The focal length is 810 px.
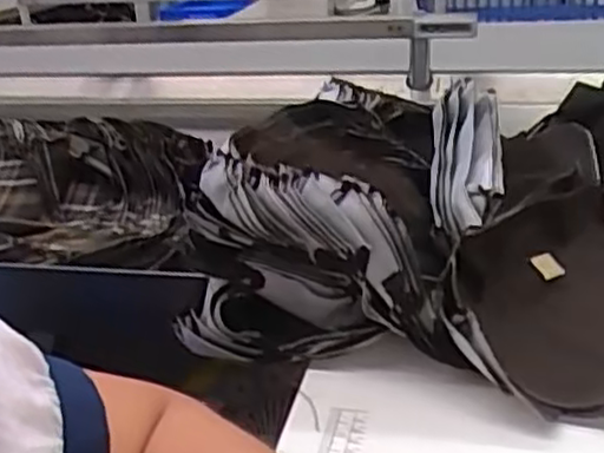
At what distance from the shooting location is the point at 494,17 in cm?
141.8

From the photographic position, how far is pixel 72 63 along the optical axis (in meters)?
1.095

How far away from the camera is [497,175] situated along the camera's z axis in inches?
22.51

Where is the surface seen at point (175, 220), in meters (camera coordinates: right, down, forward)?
(-0.126, -0.006, 0.799)

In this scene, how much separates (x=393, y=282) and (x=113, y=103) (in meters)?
0.676

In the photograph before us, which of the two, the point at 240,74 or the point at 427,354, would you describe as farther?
the point at 240,74

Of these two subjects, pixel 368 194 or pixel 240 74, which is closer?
pixel 368 194

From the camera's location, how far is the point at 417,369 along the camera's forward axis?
0.507m

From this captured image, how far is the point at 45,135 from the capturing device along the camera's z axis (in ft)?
2.819

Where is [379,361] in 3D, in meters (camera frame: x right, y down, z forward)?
(0.049, 0.086, 0.516)

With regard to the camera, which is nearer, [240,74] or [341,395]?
[341,395]

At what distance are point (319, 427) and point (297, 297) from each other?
0.105 metres

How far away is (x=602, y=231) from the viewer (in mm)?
649

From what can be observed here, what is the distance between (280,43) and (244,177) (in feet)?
1.678

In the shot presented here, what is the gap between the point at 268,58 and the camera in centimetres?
101.7

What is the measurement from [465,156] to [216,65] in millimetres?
483

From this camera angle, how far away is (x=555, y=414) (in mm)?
462

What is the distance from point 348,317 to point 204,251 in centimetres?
11.4

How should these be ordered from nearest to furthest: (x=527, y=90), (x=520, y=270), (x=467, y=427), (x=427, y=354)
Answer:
1. (x=467, y=427)
2. (x=427, y=354)
3. (x=520, y=270)
4. (x=527, y=90)

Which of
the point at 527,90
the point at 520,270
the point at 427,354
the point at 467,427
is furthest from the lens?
the point at 527,90

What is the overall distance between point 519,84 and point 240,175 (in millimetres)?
530

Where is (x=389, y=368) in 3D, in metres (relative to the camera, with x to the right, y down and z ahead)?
(0.056, 0.090, 0.514)

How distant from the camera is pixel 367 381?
505 millimetres
